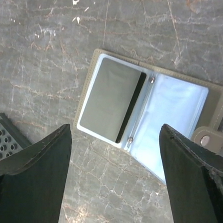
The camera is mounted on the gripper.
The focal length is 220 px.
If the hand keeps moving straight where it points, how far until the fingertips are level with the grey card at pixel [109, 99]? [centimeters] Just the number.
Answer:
7.8
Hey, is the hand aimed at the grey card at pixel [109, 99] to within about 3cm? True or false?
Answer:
False.
